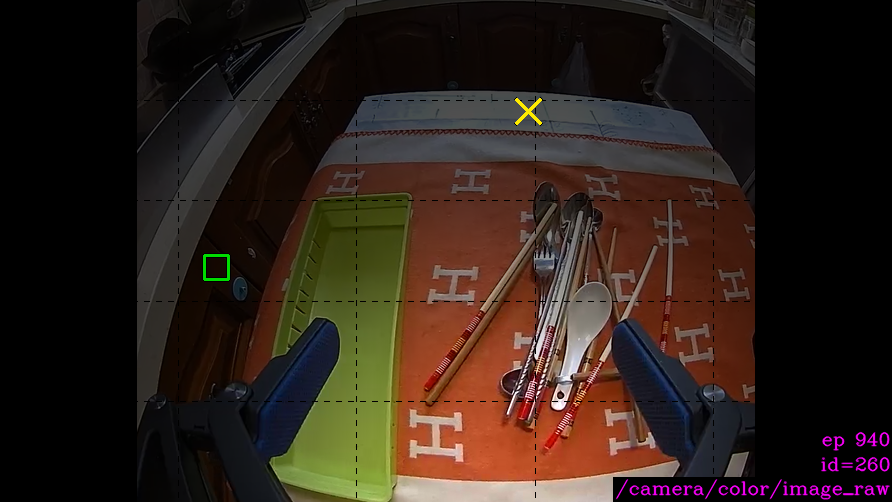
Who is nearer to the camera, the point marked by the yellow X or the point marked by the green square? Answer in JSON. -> {"answer": "point marked by the green square"}
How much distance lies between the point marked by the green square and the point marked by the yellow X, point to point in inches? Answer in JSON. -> {"answer_in": 21.6}
